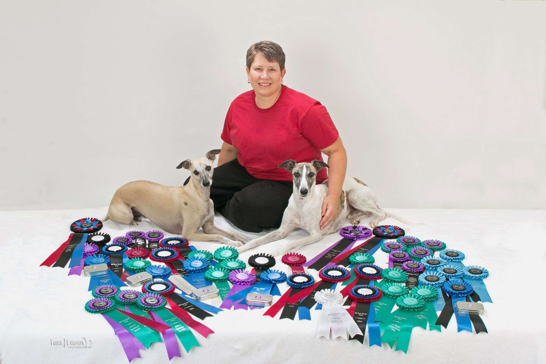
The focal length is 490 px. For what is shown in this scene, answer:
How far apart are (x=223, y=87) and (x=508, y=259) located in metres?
2.47

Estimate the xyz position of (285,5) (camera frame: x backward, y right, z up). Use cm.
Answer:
(-390, 10, 139)

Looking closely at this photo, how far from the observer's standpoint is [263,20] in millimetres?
3924

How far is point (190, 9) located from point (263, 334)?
2.77 metres

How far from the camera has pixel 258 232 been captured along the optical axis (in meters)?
3.52

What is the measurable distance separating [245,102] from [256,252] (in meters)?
1.08

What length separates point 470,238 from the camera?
3363 mm

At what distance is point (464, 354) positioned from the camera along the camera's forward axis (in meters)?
2.07

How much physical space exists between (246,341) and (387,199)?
8.28ft

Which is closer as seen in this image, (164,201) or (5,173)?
(164,201)

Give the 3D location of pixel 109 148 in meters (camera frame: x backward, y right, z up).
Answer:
(-4.17, -1.38, 0.28)

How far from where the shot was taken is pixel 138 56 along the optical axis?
3980 mm

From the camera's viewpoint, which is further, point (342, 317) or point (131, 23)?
point (131, 23)

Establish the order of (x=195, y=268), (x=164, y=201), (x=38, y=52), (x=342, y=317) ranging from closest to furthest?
(x=342, y=317), (x=195, y=268), (x=164, y=201), (x=38, y=52)

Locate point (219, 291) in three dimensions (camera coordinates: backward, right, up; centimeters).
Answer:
(-250, -27, -56)

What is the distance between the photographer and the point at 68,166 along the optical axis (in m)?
4.20

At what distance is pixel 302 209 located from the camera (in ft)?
10.5

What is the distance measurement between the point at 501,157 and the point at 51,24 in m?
3.82

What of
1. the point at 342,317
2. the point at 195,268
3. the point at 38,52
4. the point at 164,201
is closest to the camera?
the point at 342,317

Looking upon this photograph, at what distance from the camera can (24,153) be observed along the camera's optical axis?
414 centimetres

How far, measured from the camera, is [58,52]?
395 centimetres

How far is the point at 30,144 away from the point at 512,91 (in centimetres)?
399

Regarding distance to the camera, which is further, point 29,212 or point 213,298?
point 29,212
